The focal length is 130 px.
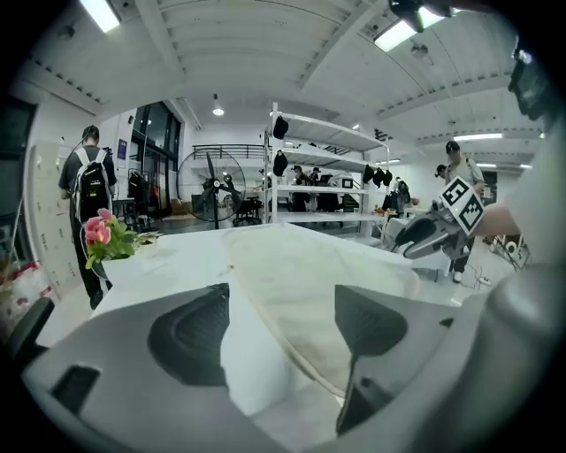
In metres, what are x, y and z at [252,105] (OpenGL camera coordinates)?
(-1.367, 5.346, -4.800)

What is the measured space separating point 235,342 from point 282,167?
1.405 m

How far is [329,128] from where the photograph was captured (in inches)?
59.12

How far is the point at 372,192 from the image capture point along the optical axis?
1.812 meters

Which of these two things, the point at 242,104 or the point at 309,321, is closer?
the point at 309,321

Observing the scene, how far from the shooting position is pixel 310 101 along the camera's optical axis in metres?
1.873

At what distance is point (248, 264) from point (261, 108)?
288.40 inches

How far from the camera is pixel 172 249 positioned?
1.219 ft

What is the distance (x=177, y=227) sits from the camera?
261.8 centimetres

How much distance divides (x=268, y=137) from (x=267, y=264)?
202.0cm

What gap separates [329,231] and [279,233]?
2.247 meters

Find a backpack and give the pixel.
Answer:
(84, 194)

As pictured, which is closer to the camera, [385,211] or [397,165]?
[385,211]

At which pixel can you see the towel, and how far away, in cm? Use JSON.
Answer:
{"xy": [302, 283], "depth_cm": 24.4}

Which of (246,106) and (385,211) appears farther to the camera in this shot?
(246,106)

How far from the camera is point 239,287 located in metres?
0.226

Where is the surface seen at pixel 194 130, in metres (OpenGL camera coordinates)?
(-4.783, 5.043, -5.553)

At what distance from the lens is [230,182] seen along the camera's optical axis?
56.74 inches

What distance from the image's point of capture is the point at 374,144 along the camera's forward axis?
1.791 metres
